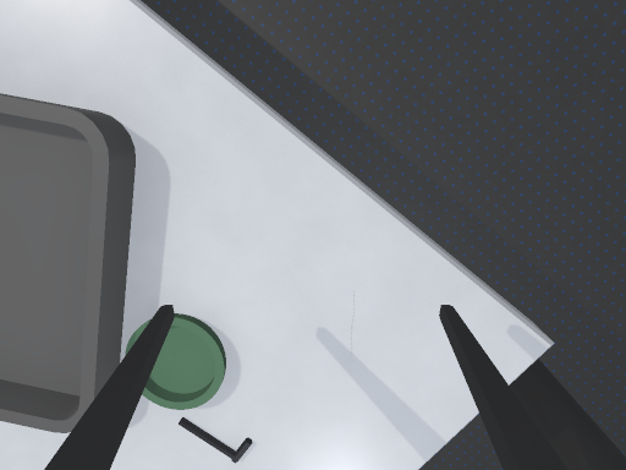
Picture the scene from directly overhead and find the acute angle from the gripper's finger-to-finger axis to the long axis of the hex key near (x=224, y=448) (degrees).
35
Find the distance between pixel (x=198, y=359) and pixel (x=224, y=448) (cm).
5.7
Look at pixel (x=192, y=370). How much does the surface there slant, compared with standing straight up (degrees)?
90
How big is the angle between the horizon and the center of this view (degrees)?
77
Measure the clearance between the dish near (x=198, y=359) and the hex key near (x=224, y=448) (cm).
1.1
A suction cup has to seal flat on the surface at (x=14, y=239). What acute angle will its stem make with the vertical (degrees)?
0
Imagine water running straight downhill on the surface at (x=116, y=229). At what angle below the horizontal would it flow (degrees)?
90
